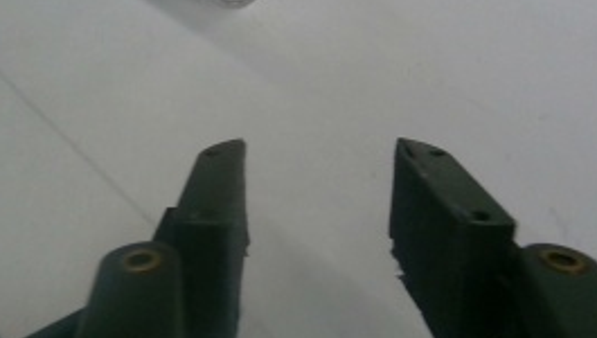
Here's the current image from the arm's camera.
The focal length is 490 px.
[request] Along the viewing direction, how far away is the point at (52, 61) in mm?
[reply] 187 millimeters
[request] For this image, determine the depth of the point at (388, 183). Report lengths in mm.
[reply] 162 millimeters
[request] How far is the point at (152, 188) away from the point at (52, 61) in mm?
[reply] 74 millimeters
